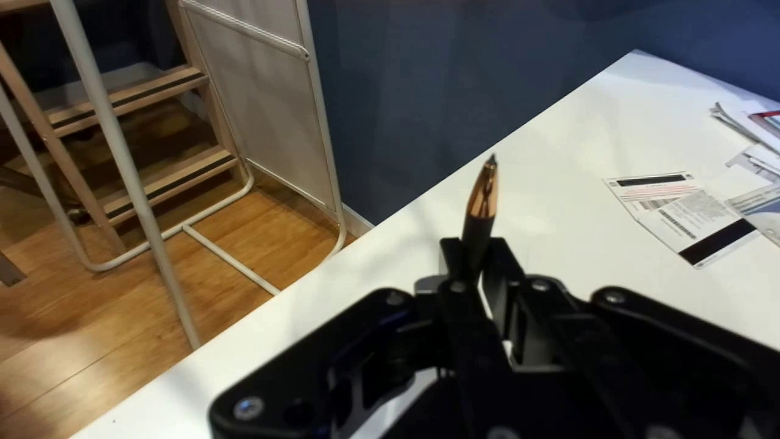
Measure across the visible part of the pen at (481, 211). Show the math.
Real span ≈ 1.0 cm
Edge pixels: (466, 208), (495, 215)
Span in pixels = √((495 - 466)² + (215 - 208)²) = 30 px
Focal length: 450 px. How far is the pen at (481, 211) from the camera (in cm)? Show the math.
Distance = focal length · real span / span in pixels = 450 · 1.0 / 30 = 15.0 cm
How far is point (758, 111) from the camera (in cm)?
46.1
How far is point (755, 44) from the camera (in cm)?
49.3
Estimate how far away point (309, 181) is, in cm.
116.9
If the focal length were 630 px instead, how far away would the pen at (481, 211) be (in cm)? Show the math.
Distance = focal length · real span / span in pixels = 630 · 1.0 / 30 = 21.0 cm
